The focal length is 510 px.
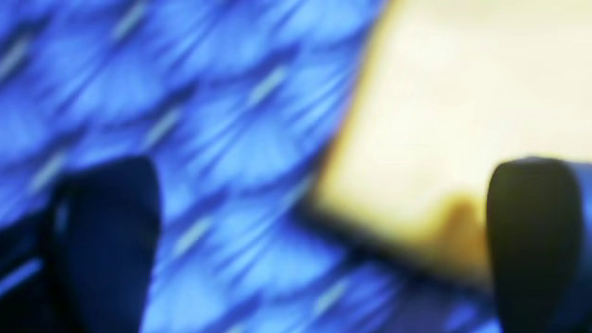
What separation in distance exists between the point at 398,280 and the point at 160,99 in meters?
0.075

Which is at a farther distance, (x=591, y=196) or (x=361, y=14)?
(x=361, y=14)

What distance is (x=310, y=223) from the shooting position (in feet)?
0.424

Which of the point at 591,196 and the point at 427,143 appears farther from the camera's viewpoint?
the point at 427,143

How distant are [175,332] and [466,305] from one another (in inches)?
2.95

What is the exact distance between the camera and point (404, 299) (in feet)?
0.421

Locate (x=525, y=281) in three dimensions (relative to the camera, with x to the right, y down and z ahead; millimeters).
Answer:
(37, 18, 77)

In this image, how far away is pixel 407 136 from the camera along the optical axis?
5.18 inches

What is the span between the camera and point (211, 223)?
0.416 feet

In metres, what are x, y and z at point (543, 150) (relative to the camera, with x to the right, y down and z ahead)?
(0.067, -0.004, 0.135)

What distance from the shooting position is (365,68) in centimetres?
13.5

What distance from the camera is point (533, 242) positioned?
77 mm

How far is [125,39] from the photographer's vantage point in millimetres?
132

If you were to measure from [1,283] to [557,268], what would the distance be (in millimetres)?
77

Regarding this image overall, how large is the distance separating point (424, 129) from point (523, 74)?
0.032 meters

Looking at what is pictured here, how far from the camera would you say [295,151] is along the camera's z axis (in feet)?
0.429

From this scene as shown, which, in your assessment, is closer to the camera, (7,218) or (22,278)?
(22,278)

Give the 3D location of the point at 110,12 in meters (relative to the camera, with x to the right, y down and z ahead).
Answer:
(-0.045, -0.037, 0.132)

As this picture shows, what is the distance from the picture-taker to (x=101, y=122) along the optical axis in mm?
128

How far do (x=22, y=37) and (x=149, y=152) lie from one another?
4.0 cm

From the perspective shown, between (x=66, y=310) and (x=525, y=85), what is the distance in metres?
0.122
